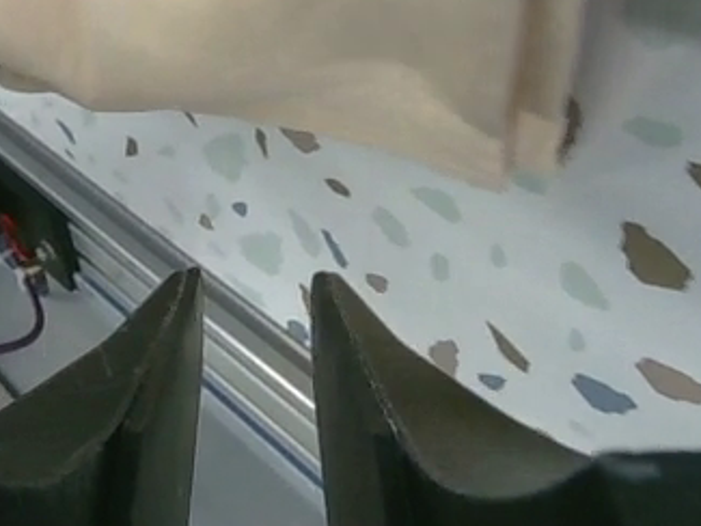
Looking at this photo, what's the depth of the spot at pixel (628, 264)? 0.21 meters
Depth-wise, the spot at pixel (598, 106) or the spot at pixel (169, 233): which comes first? the spot at pixel (598, 106)
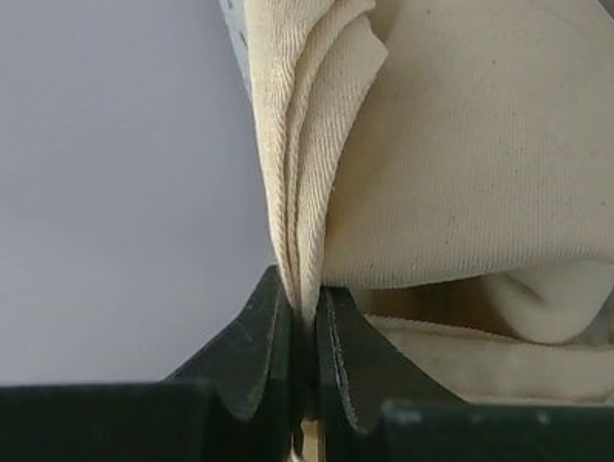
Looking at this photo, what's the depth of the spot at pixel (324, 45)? 0.13 meters
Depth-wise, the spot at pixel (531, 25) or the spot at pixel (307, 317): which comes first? the spot at pixel (307, 317)
